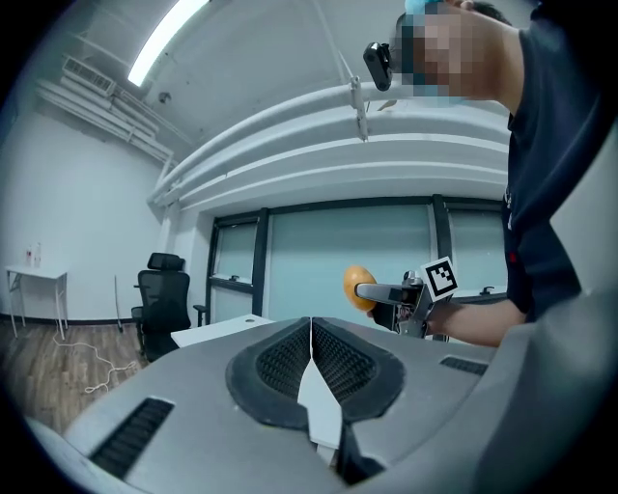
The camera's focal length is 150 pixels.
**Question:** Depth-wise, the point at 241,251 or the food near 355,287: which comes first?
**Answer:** food near 355,287

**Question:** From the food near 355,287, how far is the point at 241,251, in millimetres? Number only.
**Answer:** 1783

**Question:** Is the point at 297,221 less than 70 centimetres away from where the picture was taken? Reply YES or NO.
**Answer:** NO

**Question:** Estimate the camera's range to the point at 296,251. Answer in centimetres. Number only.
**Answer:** 147.3

